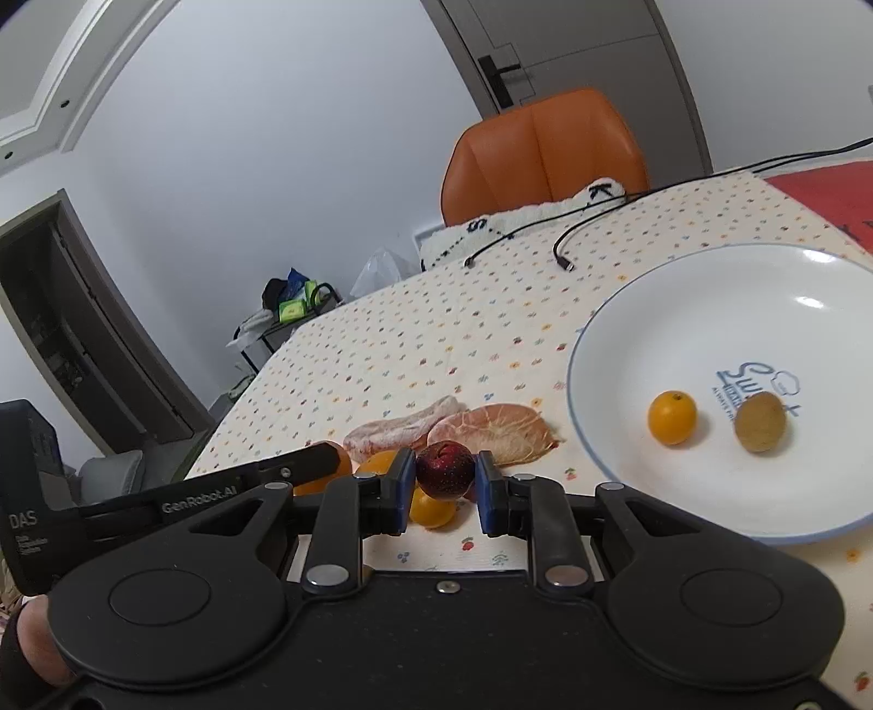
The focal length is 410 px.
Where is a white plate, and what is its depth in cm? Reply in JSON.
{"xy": [725, 324], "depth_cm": 20.8}
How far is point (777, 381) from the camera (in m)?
0.16
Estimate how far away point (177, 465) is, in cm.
228.4
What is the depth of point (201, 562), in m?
0.05
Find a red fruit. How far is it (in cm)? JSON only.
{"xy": [443, 467], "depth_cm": 12.9}
